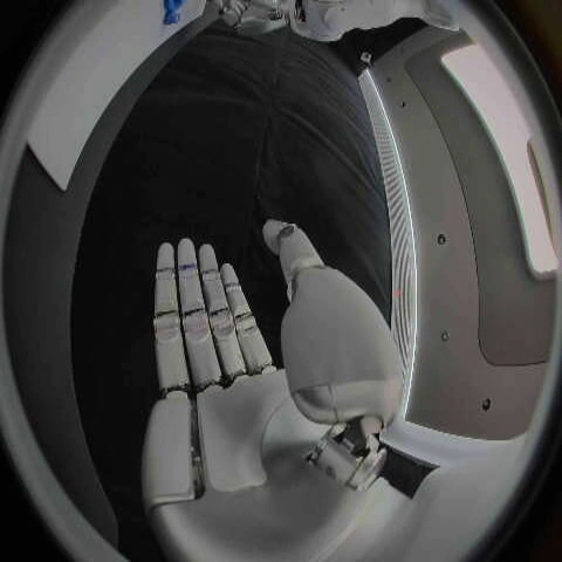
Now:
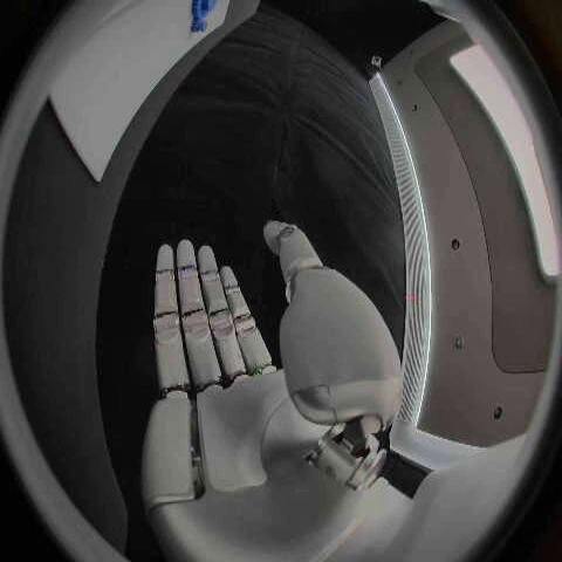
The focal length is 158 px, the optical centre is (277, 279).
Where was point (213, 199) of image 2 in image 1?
[194, 197]
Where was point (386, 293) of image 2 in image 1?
[373, 289]
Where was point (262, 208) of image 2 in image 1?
[245, 205]
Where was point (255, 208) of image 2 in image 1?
[238, 205]
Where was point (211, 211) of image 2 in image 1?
[192, 209]
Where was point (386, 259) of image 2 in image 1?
[373, 255]
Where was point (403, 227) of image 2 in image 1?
[389, 223]
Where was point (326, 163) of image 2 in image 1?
[311, 158]
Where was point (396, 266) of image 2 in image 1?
[382, 262]
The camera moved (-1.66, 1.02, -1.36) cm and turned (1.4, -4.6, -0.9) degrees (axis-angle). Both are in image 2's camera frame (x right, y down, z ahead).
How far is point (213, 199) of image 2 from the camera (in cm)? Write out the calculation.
In image 1: (194, 197)
Lens distortion: too large to triangulate
Depth by eye ≈ 54.8 cm
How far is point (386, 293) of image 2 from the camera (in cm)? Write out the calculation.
In image 1: (373, 289)
Lens distortion: too large to triangulate
Depth by eye ≈ 95.7 cm
